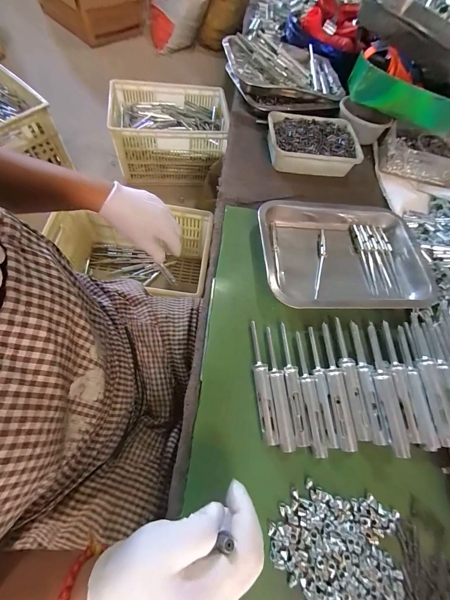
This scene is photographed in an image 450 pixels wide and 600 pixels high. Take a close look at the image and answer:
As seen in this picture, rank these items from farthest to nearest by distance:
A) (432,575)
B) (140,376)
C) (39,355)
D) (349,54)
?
(349,54) → (140,376) → (432,575) → (39,355)

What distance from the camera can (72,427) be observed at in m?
0.272

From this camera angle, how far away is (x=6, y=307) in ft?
0.628

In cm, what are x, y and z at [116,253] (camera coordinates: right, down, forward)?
(-41.3, -17.9, 99.1)

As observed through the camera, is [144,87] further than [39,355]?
Yes

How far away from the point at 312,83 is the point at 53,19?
1.757 m

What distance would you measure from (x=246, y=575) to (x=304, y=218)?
43.7 centimetres

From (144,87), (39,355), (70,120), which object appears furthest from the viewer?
(70,120)

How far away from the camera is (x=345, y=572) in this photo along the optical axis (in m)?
0.255

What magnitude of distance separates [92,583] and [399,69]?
940 mm

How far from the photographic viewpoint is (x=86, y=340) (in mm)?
268

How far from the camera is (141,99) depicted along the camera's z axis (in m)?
1.079

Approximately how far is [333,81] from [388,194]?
30.9 cm

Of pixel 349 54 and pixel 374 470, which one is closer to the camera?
pixel 374 470

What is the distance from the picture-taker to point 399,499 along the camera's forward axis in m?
0.291

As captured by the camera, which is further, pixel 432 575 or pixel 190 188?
pixel 190 188

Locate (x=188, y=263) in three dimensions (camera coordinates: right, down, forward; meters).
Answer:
(-0.144, -0.144, 1.017)

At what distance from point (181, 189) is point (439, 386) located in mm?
1146

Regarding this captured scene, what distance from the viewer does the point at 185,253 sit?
102.8cm

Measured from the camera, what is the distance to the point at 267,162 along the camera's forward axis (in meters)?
0.511

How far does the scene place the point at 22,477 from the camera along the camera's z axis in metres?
0.187

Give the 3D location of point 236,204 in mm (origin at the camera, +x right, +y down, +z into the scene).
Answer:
(21, -167, 453)

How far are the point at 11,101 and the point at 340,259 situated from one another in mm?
1251
